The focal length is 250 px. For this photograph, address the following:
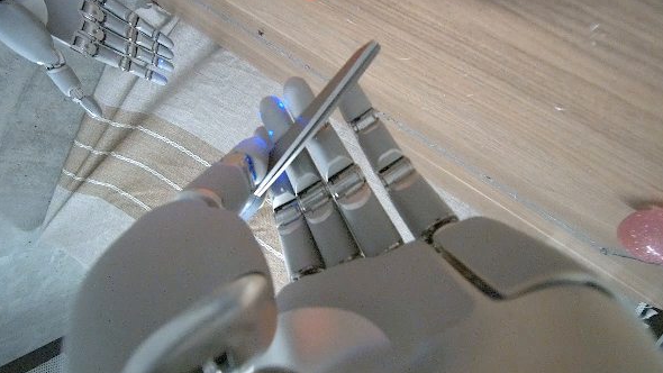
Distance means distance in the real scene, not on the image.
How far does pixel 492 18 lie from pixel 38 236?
142.8 centimetres

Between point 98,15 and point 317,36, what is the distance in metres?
0.286

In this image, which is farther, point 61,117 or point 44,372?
point 44,372

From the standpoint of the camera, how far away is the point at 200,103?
759 millimetres

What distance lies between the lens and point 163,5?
71.1 centimetres

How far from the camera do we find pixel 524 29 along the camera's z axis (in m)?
0.157

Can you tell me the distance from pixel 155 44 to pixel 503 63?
453mm

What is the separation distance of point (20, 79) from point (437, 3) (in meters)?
1.041

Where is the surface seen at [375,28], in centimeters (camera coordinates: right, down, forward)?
(3.9, -13.2, 23.7)

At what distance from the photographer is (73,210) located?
81.9 centimetres

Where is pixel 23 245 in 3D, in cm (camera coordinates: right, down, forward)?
(-113.4, 19.9, 83.6)

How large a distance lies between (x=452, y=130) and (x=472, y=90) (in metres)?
0.102

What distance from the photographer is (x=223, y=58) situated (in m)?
0.753

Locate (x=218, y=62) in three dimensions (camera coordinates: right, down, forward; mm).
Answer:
(-349, -348, 755)

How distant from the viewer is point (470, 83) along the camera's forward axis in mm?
230

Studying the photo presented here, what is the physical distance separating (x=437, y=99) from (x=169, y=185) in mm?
806

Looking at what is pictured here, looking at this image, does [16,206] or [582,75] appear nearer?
[582,75]

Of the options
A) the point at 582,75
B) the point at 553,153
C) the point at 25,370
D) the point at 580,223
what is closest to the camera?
the point at 582,75

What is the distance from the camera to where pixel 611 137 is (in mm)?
192

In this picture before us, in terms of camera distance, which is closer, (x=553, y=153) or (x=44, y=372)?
(x=553, y=153)

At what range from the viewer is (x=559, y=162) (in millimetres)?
259

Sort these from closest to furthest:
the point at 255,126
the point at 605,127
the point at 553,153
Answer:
1. the point at 605,127
2. the point at 553,153
3. the point at 255,126

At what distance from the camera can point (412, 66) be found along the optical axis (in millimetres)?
256
